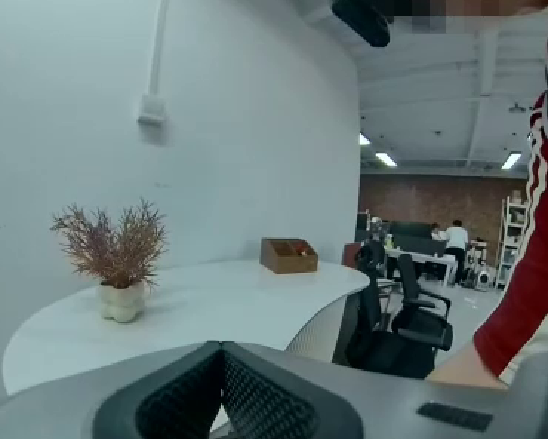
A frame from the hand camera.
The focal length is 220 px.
### How far does the spot at pixel <224, 252> lie from the point of view of this shot? Roughly is fine.
100 centimetres

### The spot at pixel <293, 174> and the spot at pixel <316, 190>: which one is nearer to the camera?
The spot at pixel <293, 174>

### What's the camera's distance to the spot at pixel <102, 217>? Roughly is fine.
41 centimetres

### In this picture, how far from the camera is the spot at pixel <249, 86>? Roughly is fine.
104 centimetres

### Work out how far the spot at pixel <209, 230> is from the camera's viewpoint. Roughly is fine.
92 centimetres

